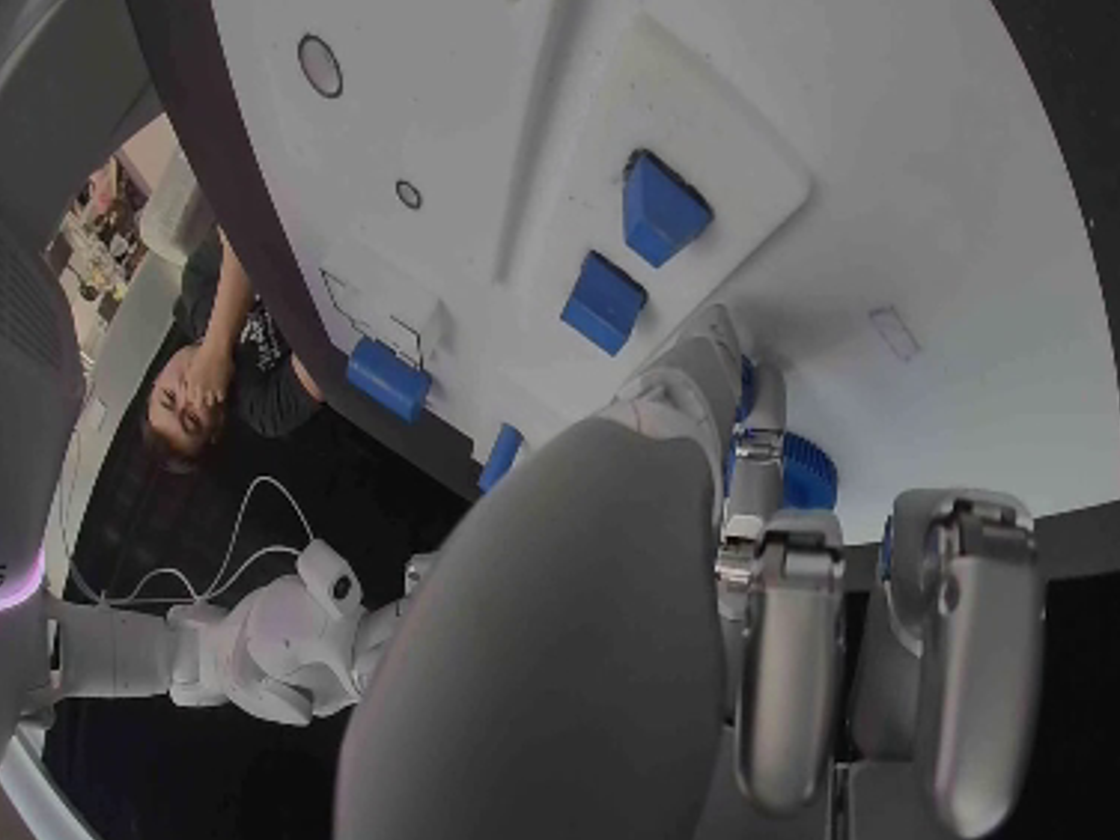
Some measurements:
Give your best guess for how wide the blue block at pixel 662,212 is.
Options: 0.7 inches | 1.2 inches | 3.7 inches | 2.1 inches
0.7 inches
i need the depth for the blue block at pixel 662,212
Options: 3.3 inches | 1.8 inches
3.3 inches
